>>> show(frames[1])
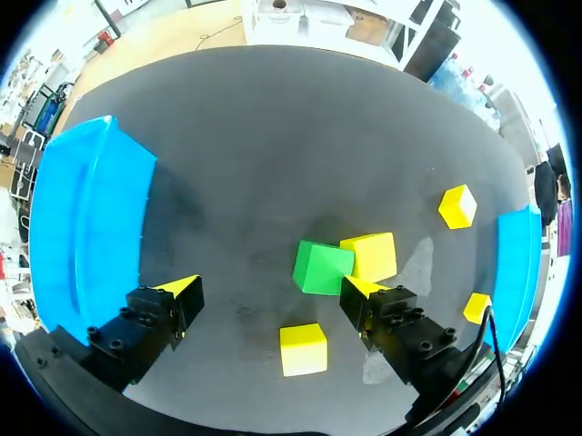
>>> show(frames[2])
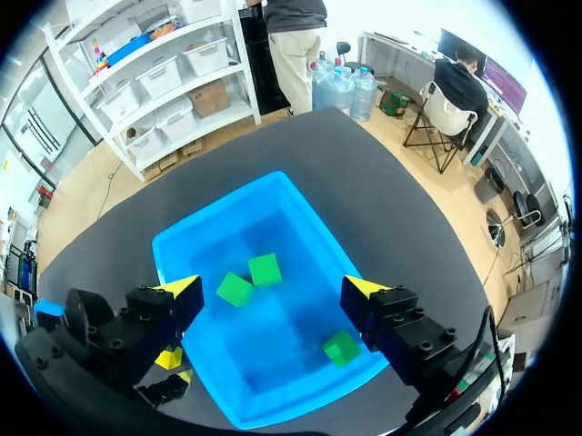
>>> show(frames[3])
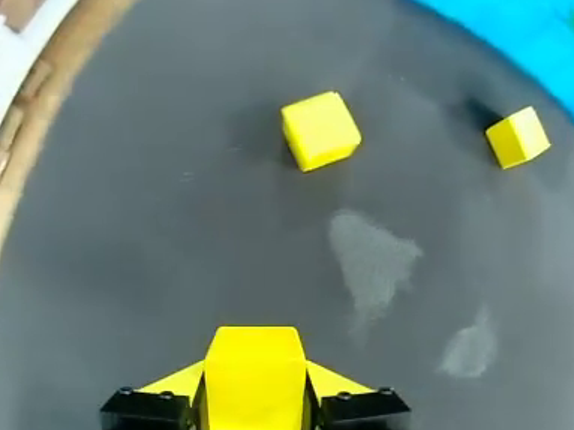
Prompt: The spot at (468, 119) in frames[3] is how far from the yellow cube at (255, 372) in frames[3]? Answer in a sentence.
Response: The yellow cube at (255, 372) in frames[3] and the spot at (468, 119) in frames[3] are 20.9 cm apart.

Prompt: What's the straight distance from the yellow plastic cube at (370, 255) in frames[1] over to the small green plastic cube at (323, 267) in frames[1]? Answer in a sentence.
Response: A straight line from the yellow plastic cube at (370, 255) in frames[1] to the small green plastic cube at (323, 267) in frames[1] would be 3.0 cm long.

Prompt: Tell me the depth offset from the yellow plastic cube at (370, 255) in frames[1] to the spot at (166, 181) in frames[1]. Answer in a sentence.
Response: The additional distance from the camera to the spot at (166, 181) in frames[1], beyond the yellow plastic cube at (370, 255) in frames[1], is 3.7 cm.

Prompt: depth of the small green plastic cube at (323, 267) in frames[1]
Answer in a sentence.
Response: The distance from the camera to the small green plastic cube at (323, 267) in frames[1] is 10.4 cm.

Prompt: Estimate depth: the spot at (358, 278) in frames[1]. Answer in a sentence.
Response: The distance from the camera to the spot at (358, 278) in frames[1] is 10.4 cm.

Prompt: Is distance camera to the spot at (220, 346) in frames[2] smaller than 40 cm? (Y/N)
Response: Y

